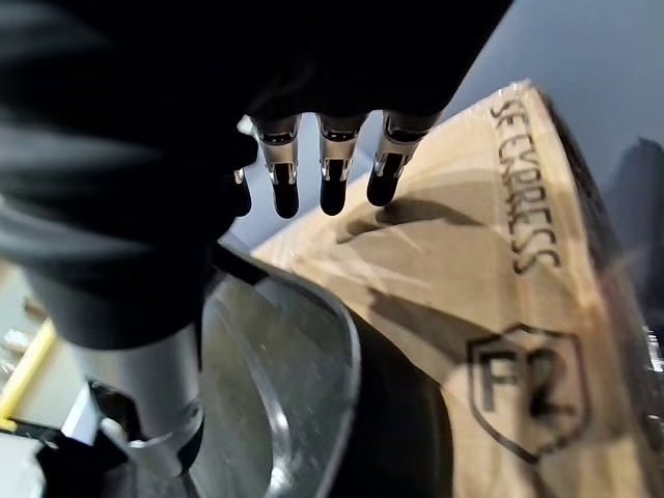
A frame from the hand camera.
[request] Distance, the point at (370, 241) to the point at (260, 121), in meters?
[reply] 0.086
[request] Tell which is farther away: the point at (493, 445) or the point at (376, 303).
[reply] point at (376, 303)
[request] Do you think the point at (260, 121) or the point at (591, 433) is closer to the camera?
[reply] point at (591, 433)
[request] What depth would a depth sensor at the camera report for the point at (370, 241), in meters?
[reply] 0.167
